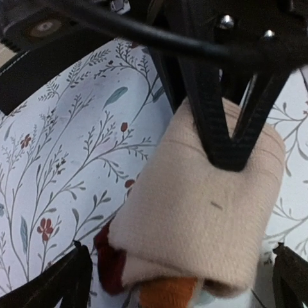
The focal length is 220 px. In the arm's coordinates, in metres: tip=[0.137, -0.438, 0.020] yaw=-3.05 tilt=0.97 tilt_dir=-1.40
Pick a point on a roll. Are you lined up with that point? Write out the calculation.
Roll: at (196, 218)
Where the gripper would land if lowered vertically: (181, 261)
Error right in the picture ≈ 0.009 m
Error up in the picture ≈ 0.013 m
Picture right, in the arm's axes = (cos(yaw), sin(yaw)) = (cos(-3.05), sin(-3.05)) = (-0.996, -0.091)
Picture up, in the arm's axes = (-sin(yaw), cos(yaw)) = (0.091, -0.996)
Move = error right × picture right + error up × picture up = 0.009 × (-0.996, -0.091) + 0.013 × (0.091, -0.996) = (-0.008, -0.014) m
Target = tip + move = (0.137, -0.438) + (-0.008, -0.014) = (0.129, -0.452) m
Length of the move = √((-0.008)² + (-0.014)²) = 0.016 m
Lined up (within 0.02 m)? 0.016 < 0.02, so yes
